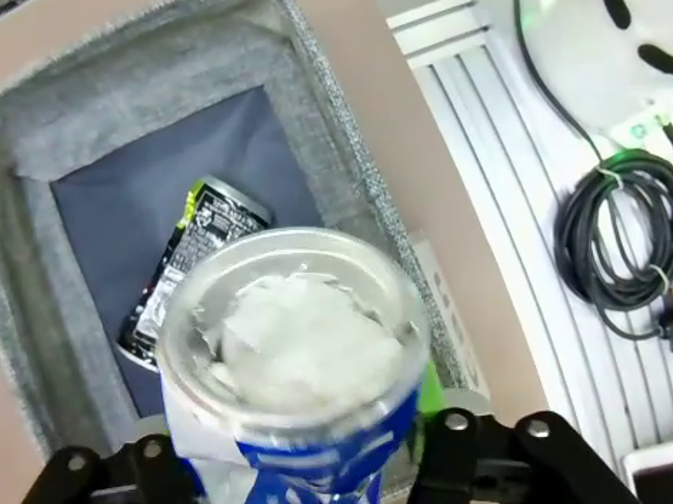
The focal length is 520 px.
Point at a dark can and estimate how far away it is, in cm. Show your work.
Position in the image: (222, 216)
Opposite edges: (120, 348), (241, 192)
Span in the image = √((241 - 120)² + (348 - 192)²) = 197 px
Physical span ≈ 11.1 cm
Distance = focal length × physical span / span in the image = 520 × 11.1 / 197 = 29.3 cm
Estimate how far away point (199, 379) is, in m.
0.089
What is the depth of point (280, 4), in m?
0.255
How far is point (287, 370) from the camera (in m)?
0.090
